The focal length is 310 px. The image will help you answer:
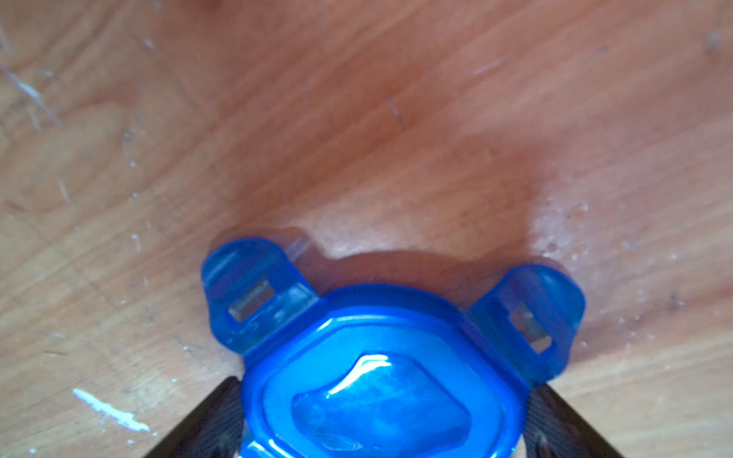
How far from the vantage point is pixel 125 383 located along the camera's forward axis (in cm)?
10.9

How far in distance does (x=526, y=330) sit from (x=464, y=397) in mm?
24

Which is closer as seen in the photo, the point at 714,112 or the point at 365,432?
the point at 714,112

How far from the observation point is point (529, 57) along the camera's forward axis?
58 millimetres

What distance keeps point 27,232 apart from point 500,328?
0.127m

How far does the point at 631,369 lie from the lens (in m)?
0.089

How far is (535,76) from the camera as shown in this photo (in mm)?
59

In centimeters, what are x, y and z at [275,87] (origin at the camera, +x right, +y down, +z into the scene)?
(-1.9, -2.8, 6.5)

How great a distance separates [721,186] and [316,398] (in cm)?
11.1

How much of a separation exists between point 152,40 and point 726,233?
13.6cm

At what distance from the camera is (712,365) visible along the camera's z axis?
0.086 m

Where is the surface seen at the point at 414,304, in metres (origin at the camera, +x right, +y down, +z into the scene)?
(0.012, 0.018, 0.078)

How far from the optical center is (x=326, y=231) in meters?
0.078

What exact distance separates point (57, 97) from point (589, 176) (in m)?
0.119

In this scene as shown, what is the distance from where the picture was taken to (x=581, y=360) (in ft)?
0.292

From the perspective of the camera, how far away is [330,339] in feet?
0.263

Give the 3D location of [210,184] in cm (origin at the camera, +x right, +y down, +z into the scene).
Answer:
(-3.7, -1.0, 7.5)

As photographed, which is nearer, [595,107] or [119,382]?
[595,107]

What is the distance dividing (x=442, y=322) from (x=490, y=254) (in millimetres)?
20

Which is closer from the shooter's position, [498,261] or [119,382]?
[498,261]

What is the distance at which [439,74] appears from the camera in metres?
0.061

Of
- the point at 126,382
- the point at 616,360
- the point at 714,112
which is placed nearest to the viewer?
the point at 714,112

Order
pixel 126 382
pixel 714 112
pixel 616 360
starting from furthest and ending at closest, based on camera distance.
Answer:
pixel 126 382 → pixel 616 360 → pixel 714 112
